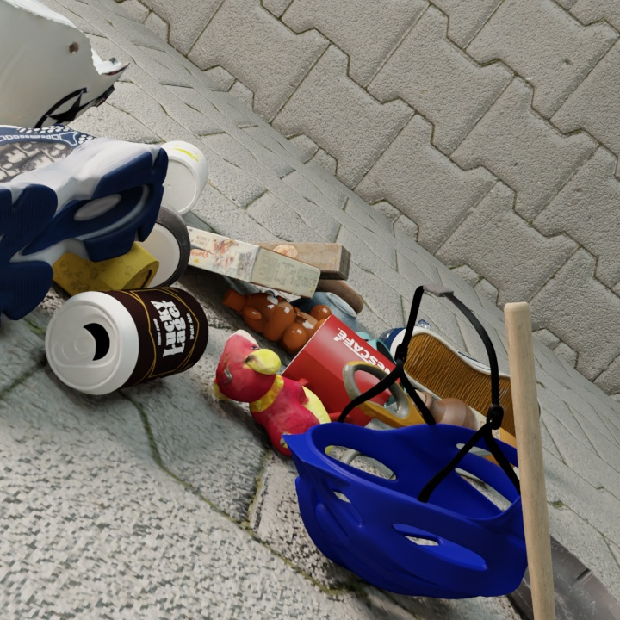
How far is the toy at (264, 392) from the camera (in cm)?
68.9
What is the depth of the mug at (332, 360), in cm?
80.0
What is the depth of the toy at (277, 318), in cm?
89.1
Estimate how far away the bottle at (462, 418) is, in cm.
97.1
